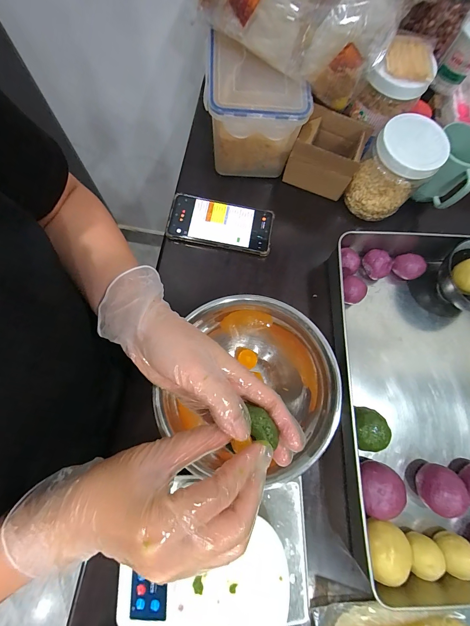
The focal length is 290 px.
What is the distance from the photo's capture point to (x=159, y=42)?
490 millimetres

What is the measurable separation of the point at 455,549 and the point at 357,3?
0.63 m

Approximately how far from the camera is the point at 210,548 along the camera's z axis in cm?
16.4

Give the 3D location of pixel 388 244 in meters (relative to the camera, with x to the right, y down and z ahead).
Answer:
(0.229, -0.103, 0.427)

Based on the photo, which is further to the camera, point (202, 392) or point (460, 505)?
point (460, 505)

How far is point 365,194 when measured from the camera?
0.45m

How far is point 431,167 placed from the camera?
1.202ft

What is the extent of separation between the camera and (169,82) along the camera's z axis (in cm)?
56.9

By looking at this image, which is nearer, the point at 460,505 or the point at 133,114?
the point at 460,505

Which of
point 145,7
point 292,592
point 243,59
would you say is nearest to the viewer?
point 292,592

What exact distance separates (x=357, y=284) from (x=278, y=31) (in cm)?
33.0

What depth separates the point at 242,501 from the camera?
18.2 cm

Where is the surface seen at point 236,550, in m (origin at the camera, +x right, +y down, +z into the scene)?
(0.001, 0.147, 0.176)

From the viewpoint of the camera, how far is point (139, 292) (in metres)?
0.24

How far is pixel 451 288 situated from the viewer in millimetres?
431

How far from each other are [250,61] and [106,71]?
0.38 meters

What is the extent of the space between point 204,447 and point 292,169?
423 mm

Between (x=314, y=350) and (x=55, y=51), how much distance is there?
75.0cm

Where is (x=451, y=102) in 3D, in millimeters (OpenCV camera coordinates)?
(349, -340, 462)

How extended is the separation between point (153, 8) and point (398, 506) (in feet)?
2.51

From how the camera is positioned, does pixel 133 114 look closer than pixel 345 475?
No

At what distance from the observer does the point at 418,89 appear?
36.6cm

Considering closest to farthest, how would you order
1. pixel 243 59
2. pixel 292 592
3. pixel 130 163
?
pixel 292 592 → pixel 243 59 → pixel 130 163
